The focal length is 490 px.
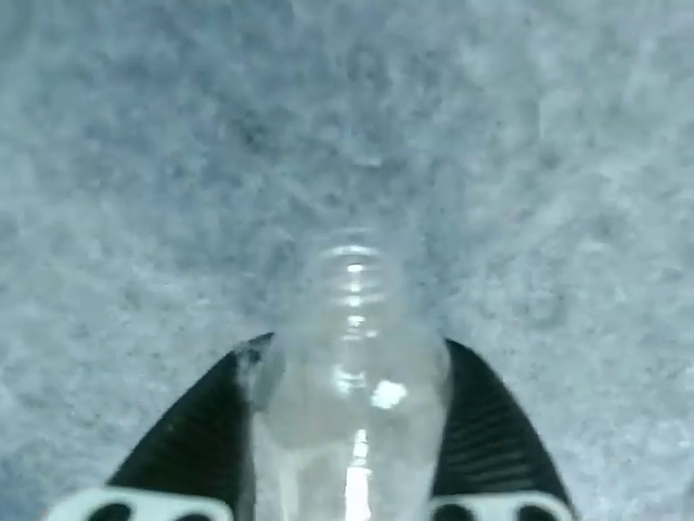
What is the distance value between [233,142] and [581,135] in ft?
0.239

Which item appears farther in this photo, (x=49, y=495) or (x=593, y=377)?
(x=49, y=495)

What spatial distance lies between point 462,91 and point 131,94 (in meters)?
0.068

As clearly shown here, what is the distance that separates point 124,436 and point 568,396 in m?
0.129

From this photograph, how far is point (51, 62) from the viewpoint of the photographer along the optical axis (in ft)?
0.330

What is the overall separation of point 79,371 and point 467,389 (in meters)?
0.107

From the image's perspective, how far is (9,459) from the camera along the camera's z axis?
15.4 cm

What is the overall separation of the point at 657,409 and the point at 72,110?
0.524 ft

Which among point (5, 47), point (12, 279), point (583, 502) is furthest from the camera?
point (583, 502)

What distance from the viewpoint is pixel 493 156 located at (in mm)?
103

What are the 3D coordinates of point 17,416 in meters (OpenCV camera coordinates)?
(-0.102, 0.046, 0.146)

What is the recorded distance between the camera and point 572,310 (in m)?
0.119

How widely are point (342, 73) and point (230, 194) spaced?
0.120 ft

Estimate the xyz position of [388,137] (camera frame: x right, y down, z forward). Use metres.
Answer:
(0.006, -0.026, 0.103)

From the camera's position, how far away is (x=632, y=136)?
0.100 meters

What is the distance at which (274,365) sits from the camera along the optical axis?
111 millimetres

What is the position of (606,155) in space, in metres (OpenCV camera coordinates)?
(0.051, -0.022, 0.102)

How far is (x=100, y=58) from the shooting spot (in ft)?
0.327

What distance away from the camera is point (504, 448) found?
86 millimetres

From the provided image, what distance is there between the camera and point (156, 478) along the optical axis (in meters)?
0.079

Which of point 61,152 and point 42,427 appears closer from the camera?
point 61,152

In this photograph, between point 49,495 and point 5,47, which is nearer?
point 5,47

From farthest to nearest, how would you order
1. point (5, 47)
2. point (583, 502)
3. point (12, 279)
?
point (583, 502)
point (12, 279)
point (5, 47)
